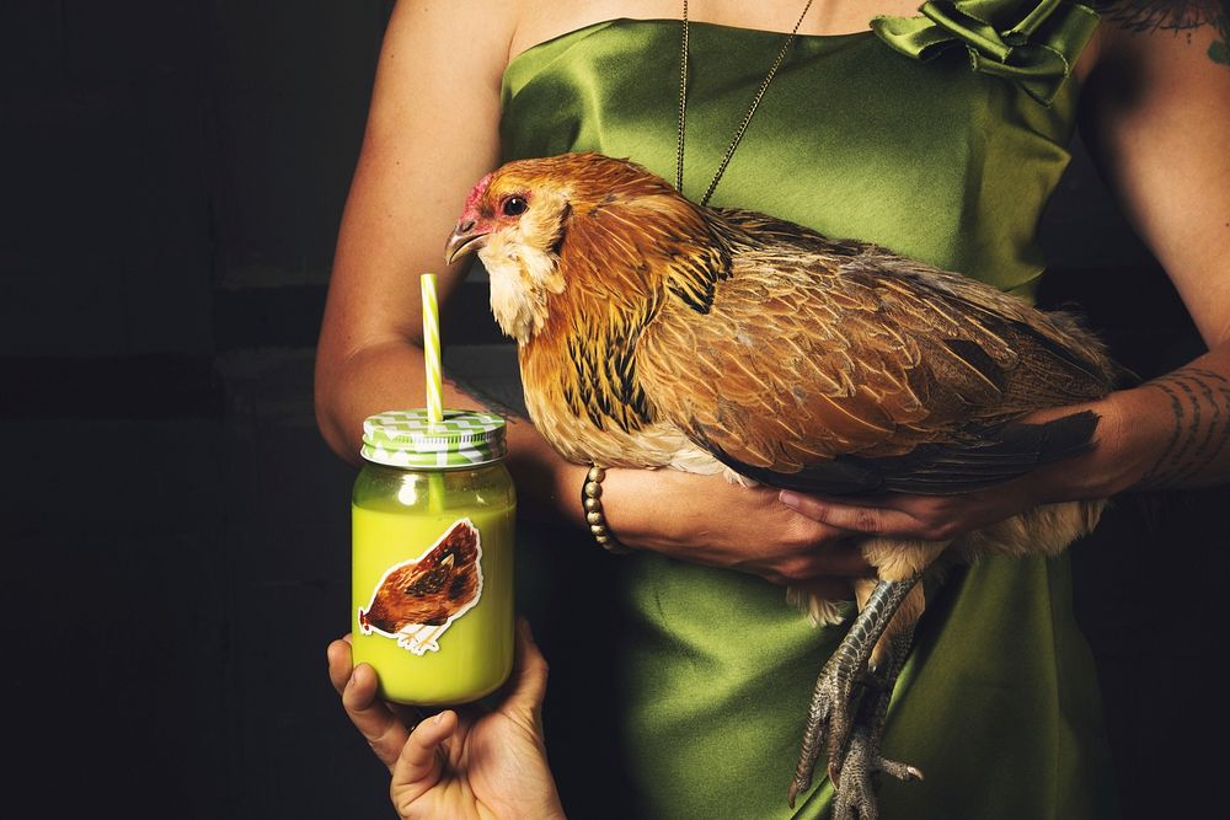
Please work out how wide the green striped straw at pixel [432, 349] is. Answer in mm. 8
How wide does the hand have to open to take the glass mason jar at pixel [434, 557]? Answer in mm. 76
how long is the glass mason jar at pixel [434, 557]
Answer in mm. 141
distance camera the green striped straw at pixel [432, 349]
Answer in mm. 748
